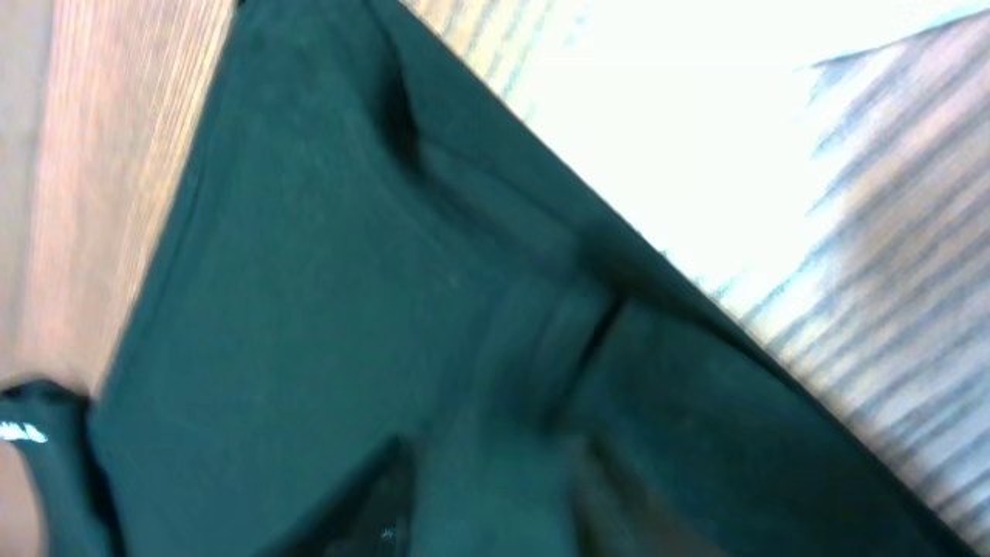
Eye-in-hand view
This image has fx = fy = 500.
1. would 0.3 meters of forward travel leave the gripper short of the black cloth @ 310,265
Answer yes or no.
No
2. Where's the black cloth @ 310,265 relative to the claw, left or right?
Left
